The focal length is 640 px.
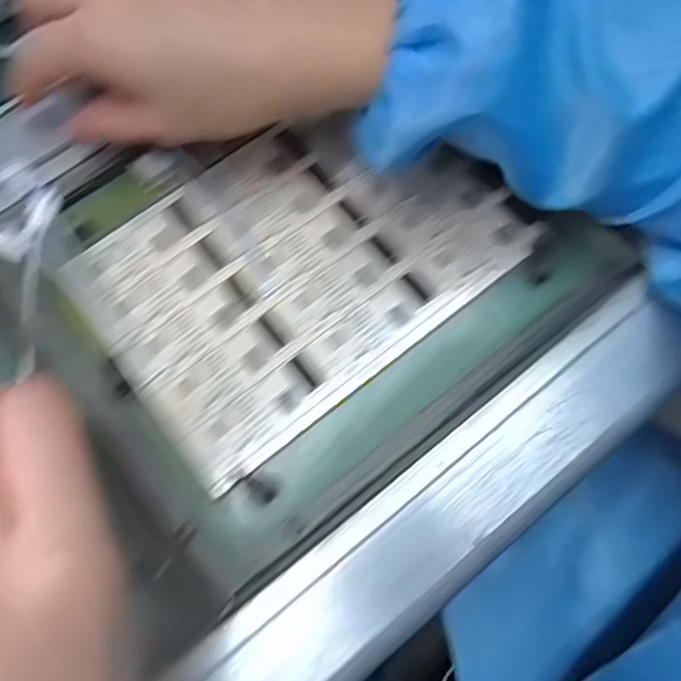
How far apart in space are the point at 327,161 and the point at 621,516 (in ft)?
1.06

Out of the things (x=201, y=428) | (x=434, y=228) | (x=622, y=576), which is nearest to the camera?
(x=201, y=428)

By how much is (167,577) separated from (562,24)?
0.25 meters

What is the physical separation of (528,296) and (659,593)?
0.31 metres

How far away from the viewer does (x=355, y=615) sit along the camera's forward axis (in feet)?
0.83

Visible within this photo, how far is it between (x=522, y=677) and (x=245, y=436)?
283 mm

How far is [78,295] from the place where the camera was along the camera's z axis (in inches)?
11.39

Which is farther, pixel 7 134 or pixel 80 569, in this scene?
pixel 7 134

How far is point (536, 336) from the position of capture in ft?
0.97

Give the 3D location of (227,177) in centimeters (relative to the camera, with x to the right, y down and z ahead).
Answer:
(-5.5, -7.9, 30.6)

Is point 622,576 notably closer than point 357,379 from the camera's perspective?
No

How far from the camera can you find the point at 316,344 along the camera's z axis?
29.2 cm

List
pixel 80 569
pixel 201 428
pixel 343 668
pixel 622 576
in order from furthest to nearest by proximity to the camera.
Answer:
pixel 622 576
pixel 201 428
pixel 343 668
pixel 80 569

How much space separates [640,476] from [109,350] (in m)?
0.38

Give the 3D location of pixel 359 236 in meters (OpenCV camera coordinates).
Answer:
(0.009, -0.050, 0.305)

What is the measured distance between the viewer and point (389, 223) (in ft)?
1.00

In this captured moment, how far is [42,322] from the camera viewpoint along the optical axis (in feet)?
0.91

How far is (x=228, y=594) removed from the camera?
0.26m

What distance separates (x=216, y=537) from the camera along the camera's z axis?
26.7 cm

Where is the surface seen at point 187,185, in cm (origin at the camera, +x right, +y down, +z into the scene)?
(-7.4, -7.5, 30.2)

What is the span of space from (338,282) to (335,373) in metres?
0.04

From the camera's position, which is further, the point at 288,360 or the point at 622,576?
the point at 622,576

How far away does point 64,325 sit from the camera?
28.2 centimetres
